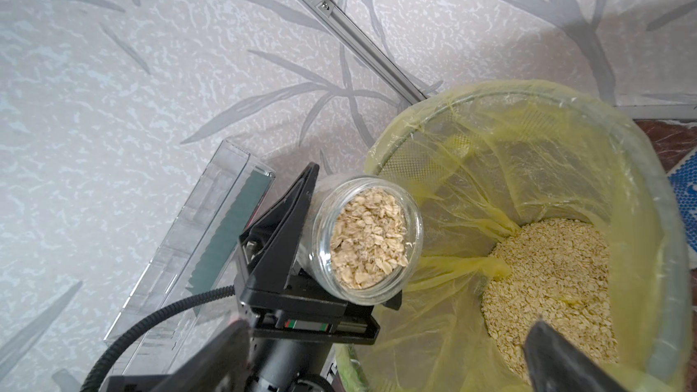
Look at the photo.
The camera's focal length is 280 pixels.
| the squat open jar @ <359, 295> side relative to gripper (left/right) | left |
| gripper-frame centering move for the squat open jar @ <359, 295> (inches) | 0.7 to the left / 2.1 down |
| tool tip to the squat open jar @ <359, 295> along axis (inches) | 2.5 |
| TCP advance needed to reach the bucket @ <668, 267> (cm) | 3.5 |
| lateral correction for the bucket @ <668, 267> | right |
